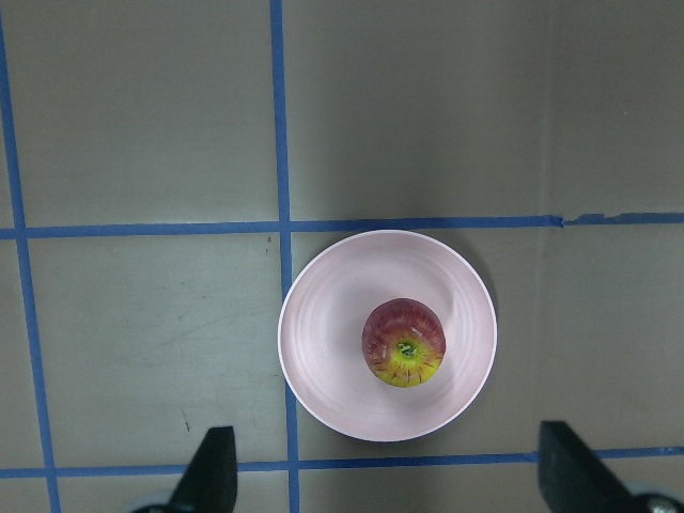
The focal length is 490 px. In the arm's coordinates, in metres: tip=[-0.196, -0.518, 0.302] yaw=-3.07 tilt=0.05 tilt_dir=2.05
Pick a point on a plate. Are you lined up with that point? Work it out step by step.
Plate: pixel (371, 267)
Spot straight below the gripper: (351, 269)
Offset right in the image ≈ 0.019 m
Offset up in the image ≈ 0.002 m
Image right, in the arm's axes = (cos(yaw), sin(yaw)) = (cos(-3.07), sin(-3.07)) = (-0.997, -0.072)
Image up, in the arm's axes = (-sin(yaw), cos(yaw)) = (0.072, -0.997)
Move = offset right × image right + offset up × image up = 0.019 × (-0.997, -0.072) + 0.002 × (0.072, -0.997) = (-0.019, -0.003) m
Goal = tip + move = (-0.196, -0.518) + (-0.019, -0.003) = (-0.215, -0.521) m
Distance to move = √((-0.019)² + (-0.003)²) = 0.019 m
Lined up (within 0.02 m)? 0.019 < 0.02, so yes
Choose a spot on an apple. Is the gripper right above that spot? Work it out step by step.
Apple: pixel (402, 337)
Spot straight below the gripper: (351, 269)
Offset right in the image ≈ 0.040 m
Offset up in the image ≈ -0.045 m
Image right, in the arm's axes = (cos(yaw), sin(yaw)) = (cos(-3.07), sin(-3.07)) = (-0.997, -0.072)
Image up, in the arm's axes = (-sin(yaw), cos(yaw)) = (0.072, -0.997)
Move = offset right × image right + offset up × image up = 0.040 × (-0.997, -0.072) + (-0.045) × (0.072, -0.997) = (-0.043, 0.042) m
Goal = tip + move = (-0.196, -0.518) + (-0.043, 0.042) = (-0.239, -0.476) m
Distance to move = √((-0.043)² + 0.042²) = 0.060 m
Lined up (within 0.02 m)? 0.060 ≥ 0.02, so no
